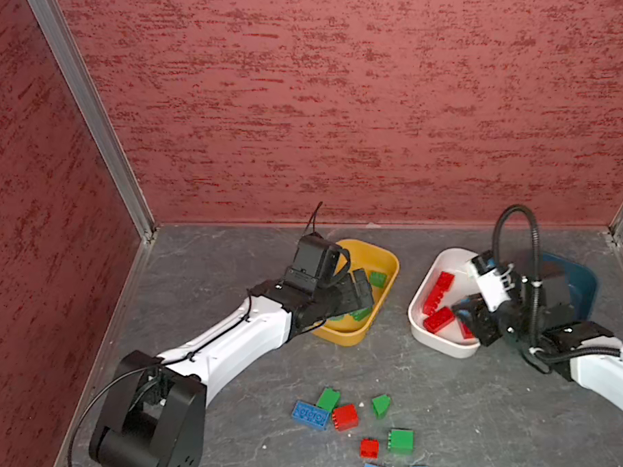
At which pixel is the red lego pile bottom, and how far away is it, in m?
(346, 418), 0.918 m
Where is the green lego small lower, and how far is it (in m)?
(381, 405), 0.916 m
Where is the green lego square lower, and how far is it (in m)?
(400, 441), 0.877 m
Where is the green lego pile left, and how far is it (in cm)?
(327, 398), 92.2 cm
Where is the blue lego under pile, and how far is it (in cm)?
(315, 418), 91.0 cm
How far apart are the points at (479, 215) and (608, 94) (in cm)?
38.8
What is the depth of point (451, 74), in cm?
94.9
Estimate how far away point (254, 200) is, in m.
1.214
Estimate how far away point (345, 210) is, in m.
1.236
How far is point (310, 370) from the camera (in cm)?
98.8
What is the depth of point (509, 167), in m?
1.122
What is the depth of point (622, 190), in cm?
118.0
